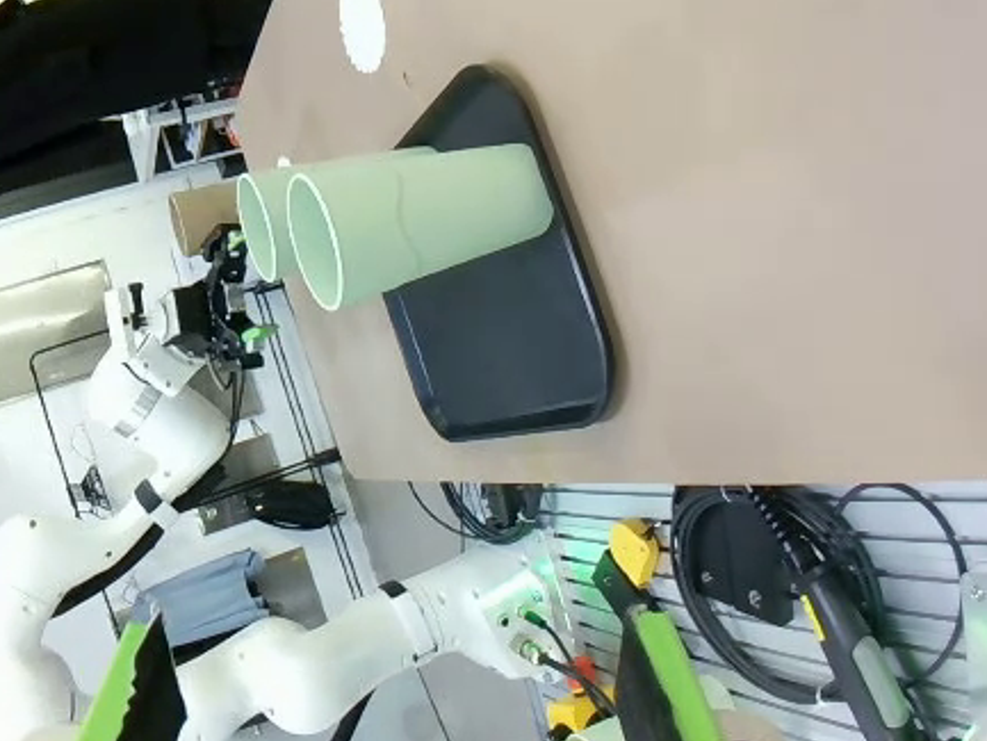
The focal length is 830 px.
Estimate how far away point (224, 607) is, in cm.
390.0
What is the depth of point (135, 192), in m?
4.203
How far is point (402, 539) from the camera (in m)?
3.861
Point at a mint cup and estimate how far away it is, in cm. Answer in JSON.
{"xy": [379, 224], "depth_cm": 47.2}
